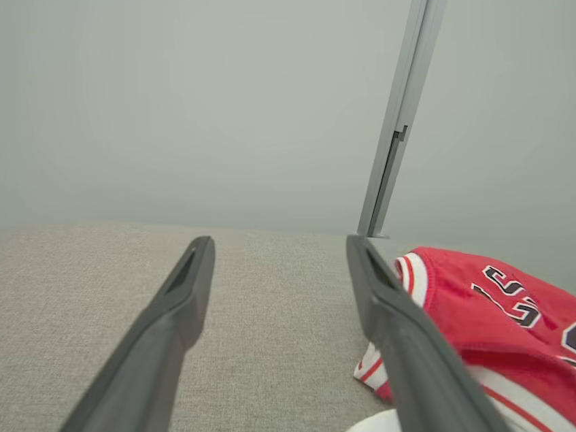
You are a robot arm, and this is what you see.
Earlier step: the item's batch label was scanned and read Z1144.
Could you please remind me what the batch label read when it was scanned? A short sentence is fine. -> The batch label read Z1144.
What's the z-distance of the jersey at (532,316) from the camera? -> 28.0 centimeters
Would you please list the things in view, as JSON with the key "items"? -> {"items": ["two gripper fingers", "red jersey with white trim", "white object with a curved edge", "grey surface", "pale wall or panel", "upright metal-looking strip"]}
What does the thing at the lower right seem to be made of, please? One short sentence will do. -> It seems to be made of fabric.
Report the depth value at point (103,235). -> 41.4 centimeters
Kindly provide the distance between the jersey at (532,316) and point (317,50). -> 54.9 centimeters
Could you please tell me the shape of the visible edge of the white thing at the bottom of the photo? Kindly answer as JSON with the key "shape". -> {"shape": "curved"}
